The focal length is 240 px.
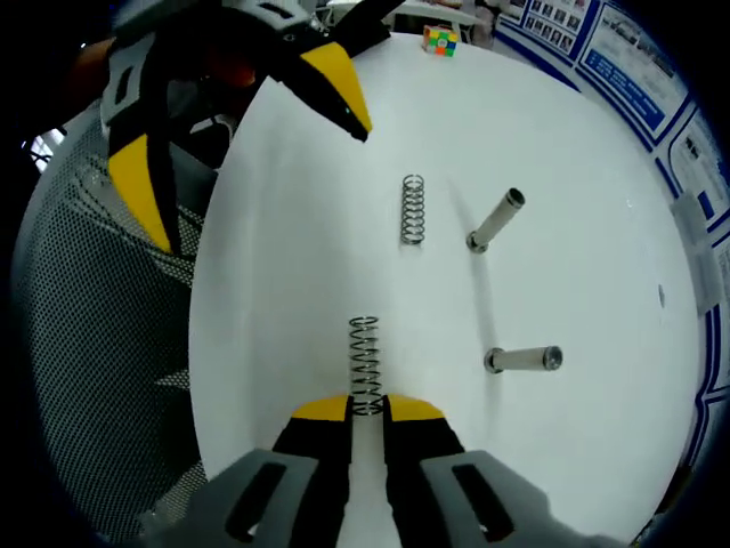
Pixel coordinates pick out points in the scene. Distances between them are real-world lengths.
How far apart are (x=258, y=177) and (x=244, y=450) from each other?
0.682 feet

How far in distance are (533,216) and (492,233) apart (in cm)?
8.2

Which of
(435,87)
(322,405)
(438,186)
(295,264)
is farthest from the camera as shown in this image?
(435,87)

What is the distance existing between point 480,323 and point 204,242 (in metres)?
0.21

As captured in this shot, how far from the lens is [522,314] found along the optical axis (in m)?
0.14

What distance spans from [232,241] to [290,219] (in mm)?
48

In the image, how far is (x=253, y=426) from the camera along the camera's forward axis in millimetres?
120

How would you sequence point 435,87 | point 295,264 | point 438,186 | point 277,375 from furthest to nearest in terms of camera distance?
1. point 435,87
2. point 438,186
3. point 295,264
4. point 277,375

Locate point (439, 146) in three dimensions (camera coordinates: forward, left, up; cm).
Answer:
(18.9, -6.4, 12.4)

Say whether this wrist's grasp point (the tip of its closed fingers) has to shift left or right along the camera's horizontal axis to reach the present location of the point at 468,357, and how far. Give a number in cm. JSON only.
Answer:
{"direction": "right", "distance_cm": 5.7}

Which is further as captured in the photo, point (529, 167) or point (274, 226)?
point (529, 167)

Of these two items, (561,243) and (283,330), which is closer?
(283,330)

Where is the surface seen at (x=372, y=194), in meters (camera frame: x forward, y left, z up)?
(0.169, -0.002, 0.065)

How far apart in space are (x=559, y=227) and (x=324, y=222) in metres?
0.21

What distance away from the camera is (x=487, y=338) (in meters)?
0.14

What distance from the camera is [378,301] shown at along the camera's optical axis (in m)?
0.14

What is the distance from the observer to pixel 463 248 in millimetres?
158

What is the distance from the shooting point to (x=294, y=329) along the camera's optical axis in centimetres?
13.9

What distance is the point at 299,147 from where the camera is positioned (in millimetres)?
185

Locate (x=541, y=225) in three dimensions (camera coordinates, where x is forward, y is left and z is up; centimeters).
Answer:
(16.8, -15.0, 5.0)

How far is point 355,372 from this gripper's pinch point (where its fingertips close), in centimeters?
1.7

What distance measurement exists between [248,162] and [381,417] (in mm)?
229

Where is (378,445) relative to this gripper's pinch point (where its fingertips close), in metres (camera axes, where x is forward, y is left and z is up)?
(-0.006, -0.001, -0.034)

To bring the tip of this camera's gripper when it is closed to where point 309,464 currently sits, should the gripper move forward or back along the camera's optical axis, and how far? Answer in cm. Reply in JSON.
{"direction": "back", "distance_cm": 7.6}

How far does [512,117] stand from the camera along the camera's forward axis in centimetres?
22.2

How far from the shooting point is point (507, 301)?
14.7 centimetres
